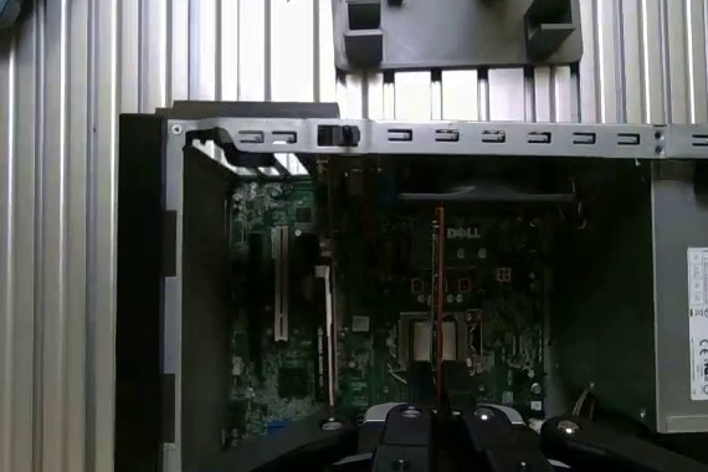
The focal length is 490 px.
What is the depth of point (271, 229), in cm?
38.1
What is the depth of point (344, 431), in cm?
11.3
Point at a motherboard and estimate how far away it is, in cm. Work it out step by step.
Location: (349, 309)
Edge pixels: (232, 308), (545, 299)
Size in pixels = √((545 − 232)² + (308 − 299)²) = 313 px
True size ≈ 24.8 cm
Distance from the camera = focal length × true size / size in pixels = 490 × 24.8 / 313 = 38.8 cm
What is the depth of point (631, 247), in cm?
27.2
